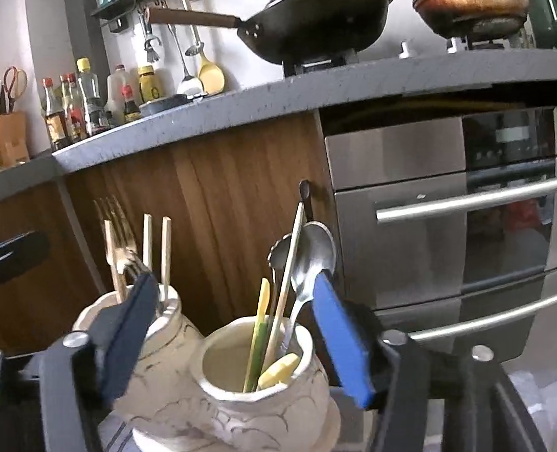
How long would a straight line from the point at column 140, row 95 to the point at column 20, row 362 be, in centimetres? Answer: Roughly 102.0 cm in a straight line.
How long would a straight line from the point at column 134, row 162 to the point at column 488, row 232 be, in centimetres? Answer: Roughly 57.6 cm in a straight line.
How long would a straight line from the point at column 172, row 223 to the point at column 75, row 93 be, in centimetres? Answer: Roughly 60.5 cm in a straight line.
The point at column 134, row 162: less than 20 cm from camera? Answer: no
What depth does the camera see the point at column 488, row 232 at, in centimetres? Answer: Somewhere near 41.9 cm.
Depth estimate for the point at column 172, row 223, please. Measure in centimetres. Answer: 49.0 cm from the camera.
